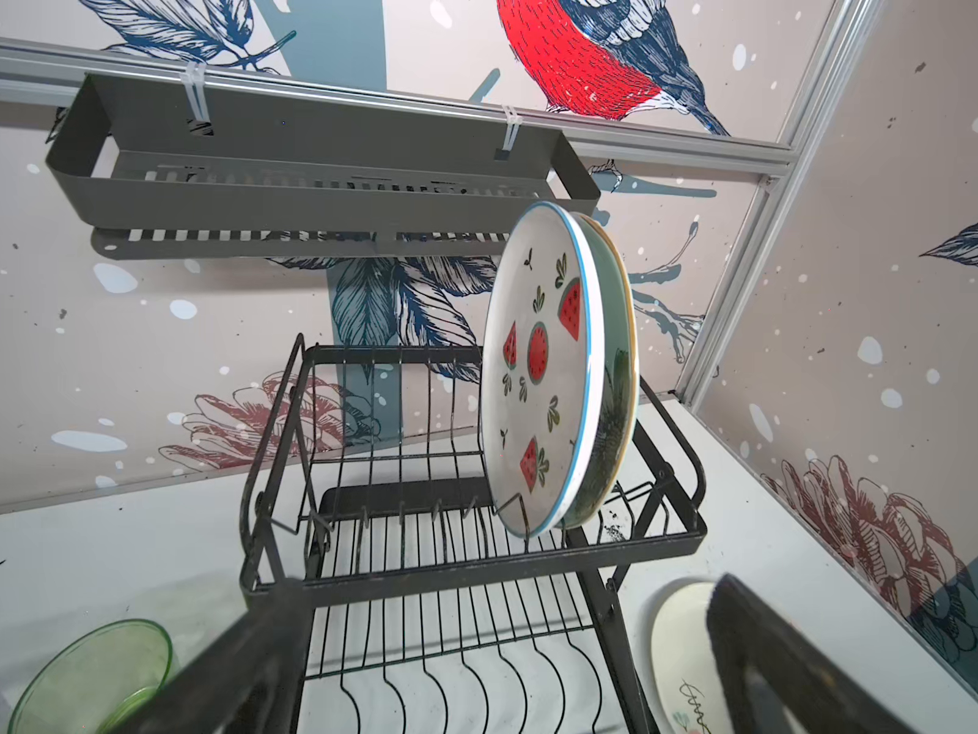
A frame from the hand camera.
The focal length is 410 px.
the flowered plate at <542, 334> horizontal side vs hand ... Right
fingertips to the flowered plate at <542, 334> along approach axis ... 193 millimetres
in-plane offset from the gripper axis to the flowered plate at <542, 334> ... 28 millimetres right, 23 millimetres down
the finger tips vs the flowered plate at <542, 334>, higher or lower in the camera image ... Lower
